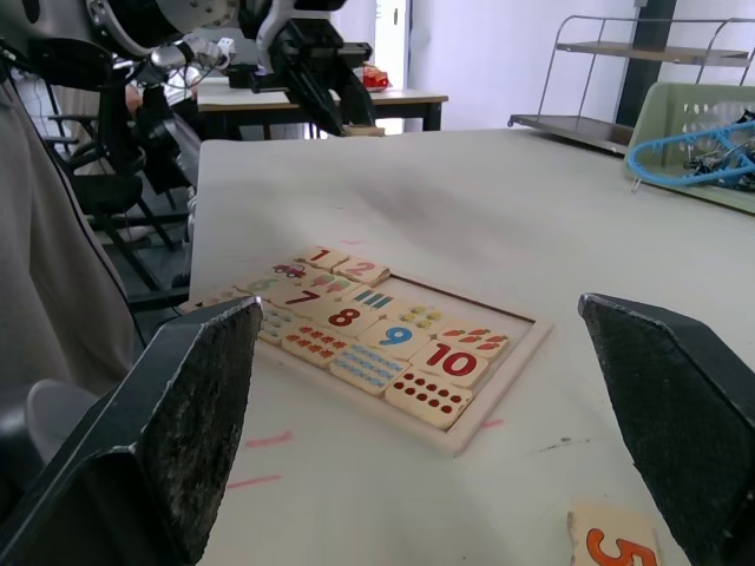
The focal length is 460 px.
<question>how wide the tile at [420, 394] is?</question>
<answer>0.04 metres</answer>
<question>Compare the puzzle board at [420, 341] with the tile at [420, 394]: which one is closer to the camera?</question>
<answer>the tile</answer>
